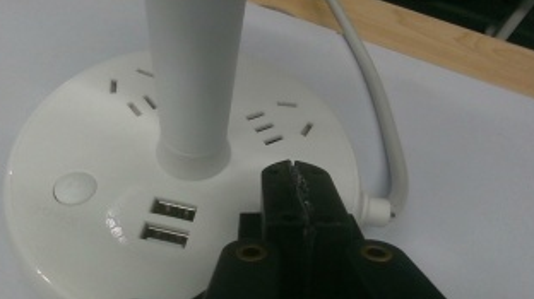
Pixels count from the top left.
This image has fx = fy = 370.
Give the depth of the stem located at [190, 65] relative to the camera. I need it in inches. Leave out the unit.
3.4
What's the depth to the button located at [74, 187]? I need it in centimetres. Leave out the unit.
11.2
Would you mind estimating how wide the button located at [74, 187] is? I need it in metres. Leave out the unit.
0.012
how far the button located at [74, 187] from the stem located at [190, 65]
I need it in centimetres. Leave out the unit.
5.6
